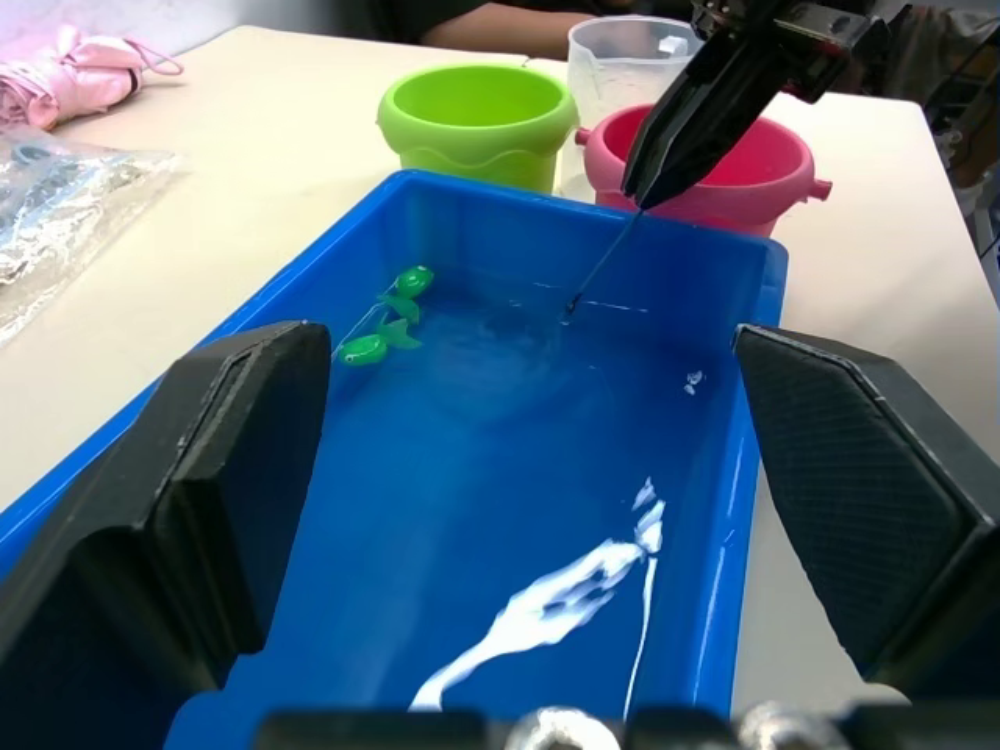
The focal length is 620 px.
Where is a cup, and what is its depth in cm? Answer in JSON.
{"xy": [505, 128], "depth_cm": 32.1}
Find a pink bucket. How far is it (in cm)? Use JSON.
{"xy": [755, 203], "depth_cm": 27.0}
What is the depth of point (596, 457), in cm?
25.1
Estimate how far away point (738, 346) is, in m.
0.10
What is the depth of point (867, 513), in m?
0.07
